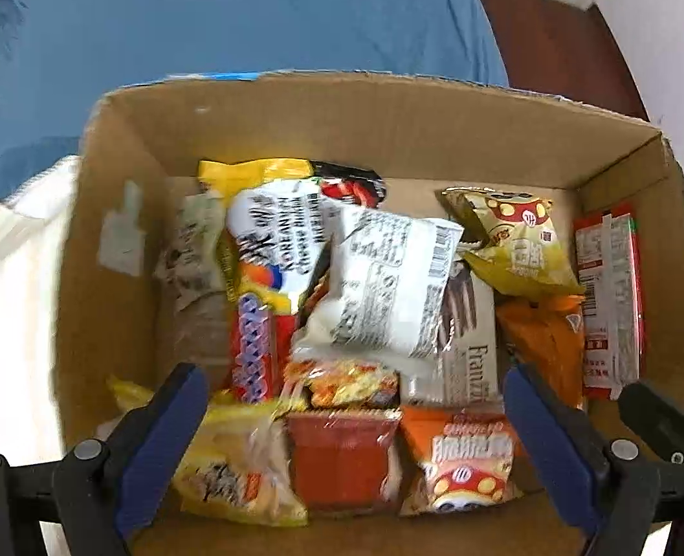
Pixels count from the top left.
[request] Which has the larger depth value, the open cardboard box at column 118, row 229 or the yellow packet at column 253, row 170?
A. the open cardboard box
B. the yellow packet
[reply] B. the yellow packet
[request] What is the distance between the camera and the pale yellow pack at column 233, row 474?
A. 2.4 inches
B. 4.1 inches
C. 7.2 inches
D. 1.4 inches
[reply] C. 7.2 inches
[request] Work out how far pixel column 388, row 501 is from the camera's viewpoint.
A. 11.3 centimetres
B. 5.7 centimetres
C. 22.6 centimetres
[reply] C. 22.6 centimetres
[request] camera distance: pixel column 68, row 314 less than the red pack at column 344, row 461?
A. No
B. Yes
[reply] B. Yes
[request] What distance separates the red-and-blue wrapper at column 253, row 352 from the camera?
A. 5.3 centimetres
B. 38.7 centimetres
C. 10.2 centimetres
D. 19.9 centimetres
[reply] D. 19.9 centimetres
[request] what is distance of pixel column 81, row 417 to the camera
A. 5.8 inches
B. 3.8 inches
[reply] A. 5.8 inches
